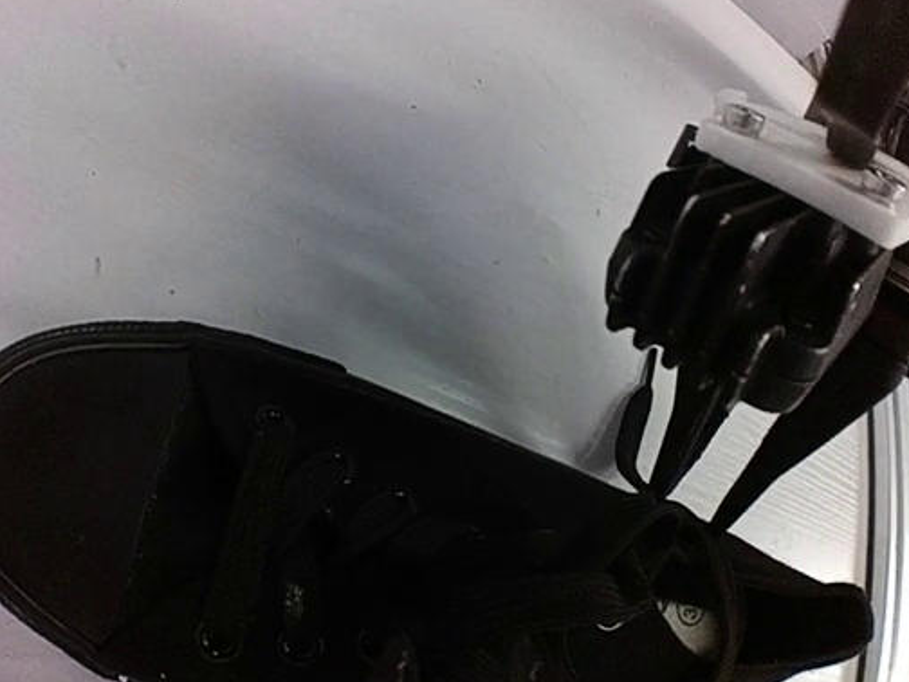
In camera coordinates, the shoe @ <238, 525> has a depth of 107mm.
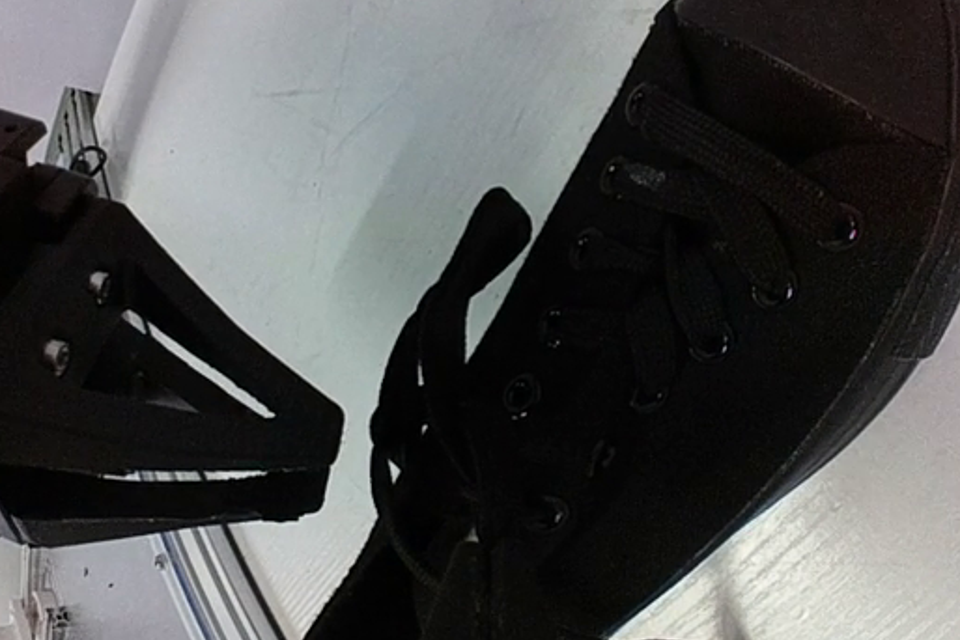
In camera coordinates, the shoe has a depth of 111mm.
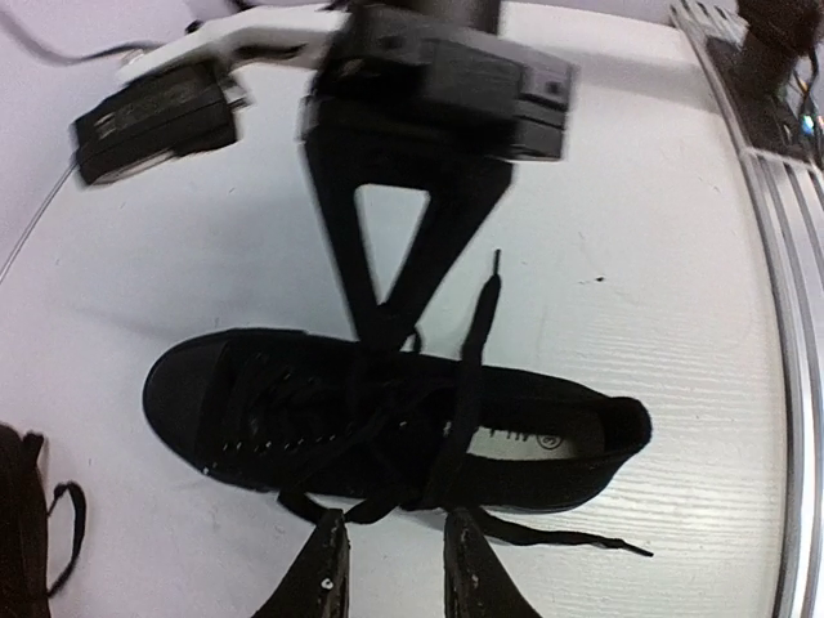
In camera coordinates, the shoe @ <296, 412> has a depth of 188mm.
